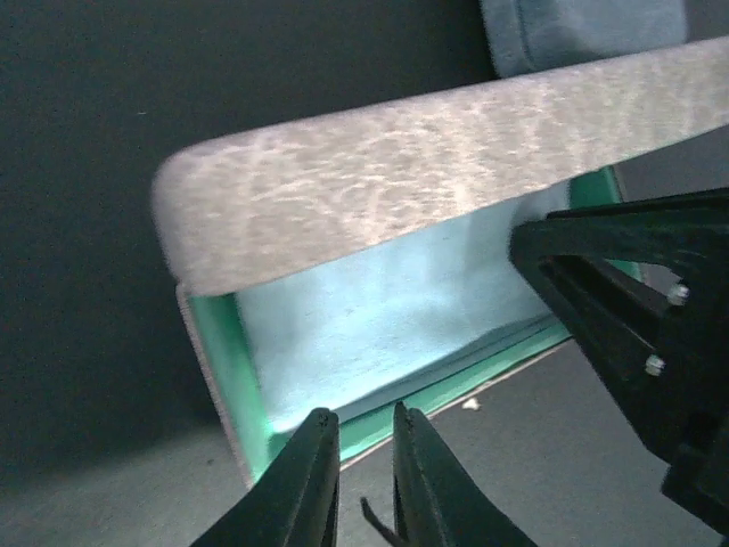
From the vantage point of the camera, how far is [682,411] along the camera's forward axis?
0.11 m

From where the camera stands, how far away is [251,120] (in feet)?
0.43

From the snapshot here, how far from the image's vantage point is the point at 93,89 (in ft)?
0.38

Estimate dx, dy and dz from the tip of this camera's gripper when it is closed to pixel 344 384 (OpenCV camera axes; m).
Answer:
(-0.007, 0.000, 0.040)

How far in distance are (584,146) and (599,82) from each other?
11mm

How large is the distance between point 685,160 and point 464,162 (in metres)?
0.21

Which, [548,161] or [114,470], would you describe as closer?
[548,161]

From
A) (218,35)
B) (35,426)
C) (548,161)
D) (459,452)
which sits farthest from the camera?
(459,452)

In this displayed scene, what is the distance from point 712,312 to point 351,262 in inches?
3.56

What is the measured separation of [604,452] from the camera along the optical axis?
0.18 m

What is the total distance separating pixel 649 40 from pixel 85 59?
17.9cm

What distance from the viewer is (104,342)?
114 millimetres

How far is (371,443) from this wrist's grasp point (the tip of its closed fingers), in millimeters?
30

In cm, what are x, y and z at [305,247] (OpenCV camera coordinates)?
(-0.7, -0.3, 5.1)

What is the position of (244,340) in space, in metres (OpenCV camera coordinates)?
(-0.034, 0.018, 0.124)

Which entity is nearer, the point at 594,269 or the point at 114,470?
the point at 114,470

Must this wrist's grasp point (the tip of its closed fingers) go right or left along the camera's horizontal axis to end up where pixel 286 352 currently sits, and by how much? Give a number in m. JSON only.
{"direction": "left", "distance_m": 0.023}

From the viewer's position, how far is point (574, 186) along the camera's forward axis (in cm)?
17.8

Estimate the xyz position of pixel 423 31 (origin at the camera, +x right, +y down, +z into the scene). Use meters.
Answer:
(0.020, -0.087, 0.158)

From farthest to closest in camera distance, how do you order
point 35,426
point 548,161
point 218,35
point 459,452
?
point 459,452 > point 218,35 > point 35,426 > point 548,161

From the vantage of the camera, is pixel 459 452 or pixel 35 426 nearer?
pixel 35 426

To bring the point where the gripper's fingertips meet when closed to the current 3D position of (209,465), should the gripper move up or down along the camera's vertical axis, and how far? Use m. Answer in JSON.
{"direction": "down", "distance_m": 0.019}

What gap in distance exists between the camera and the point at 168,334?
0.395 ft

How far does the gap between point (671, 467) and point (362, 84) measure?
137 mm

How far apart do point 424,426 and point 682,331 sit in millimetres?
68

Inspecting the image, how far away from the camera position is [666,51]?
0.259 ft

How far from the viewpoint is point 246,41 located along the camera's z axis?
0.436 ft
